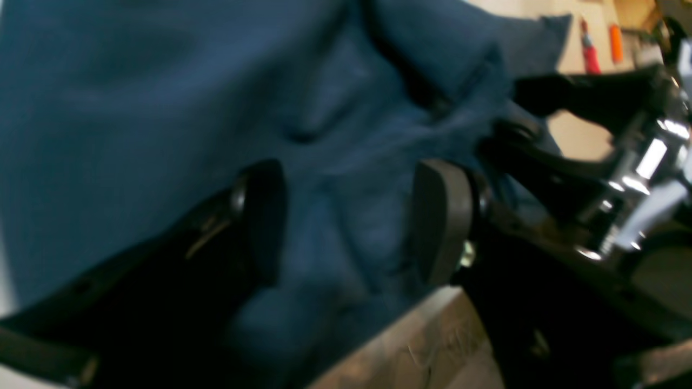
In this picture, how far from the camera is the point at column 532, row 39?
A: 273 mm B: 413 mm
A
In this picture, how far from the camera is the point at column 406, row 98?
A: 165 mm B: 82 mm
A
In this picture, how far from the camera is the point at column 66, row 95?
A: 85 mm B: 58 mm
A
In this picture, how far from the camera is the point at column 607, row 84?
A: 283 mm B: 184 mm
B
In this picture, how far from the camera is the point at column 114, row 98?
A: 36 mm B: 57 mm C: 145 mm D: 91 mm
D
In this picture, how far from the camera is the point at column 138, row 121?
A: 43 mm B: 93 mm
B
